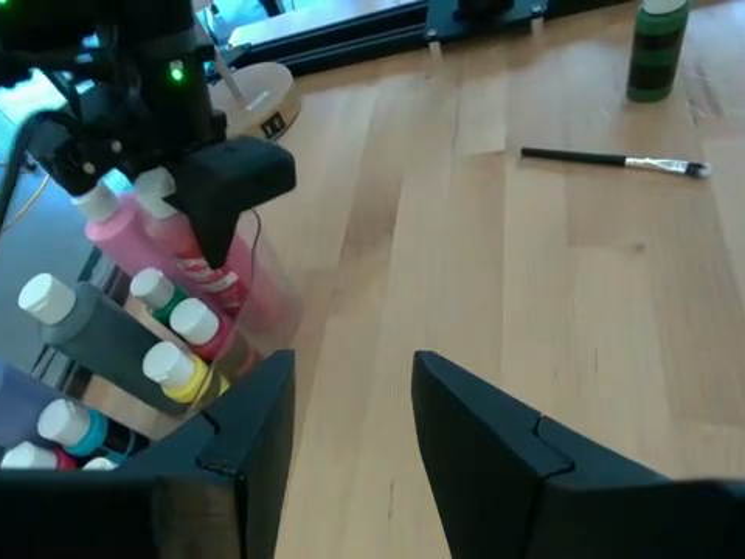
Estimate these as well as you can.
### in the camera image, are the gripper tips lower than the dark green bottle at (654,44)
Yes.

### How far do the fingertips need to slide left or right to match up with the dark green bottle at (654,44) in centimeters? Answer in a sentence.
The lateral move that lines the hand up with the dark green bottle at (654,44) is 25.9 centimeters to the right.

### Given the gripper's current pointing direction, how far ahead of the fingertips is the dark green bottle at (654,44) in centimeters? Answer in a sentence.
Measured along the approach axis, the fingertips are short of the dark green bottle at (654,44) by 33.0 centimeters.

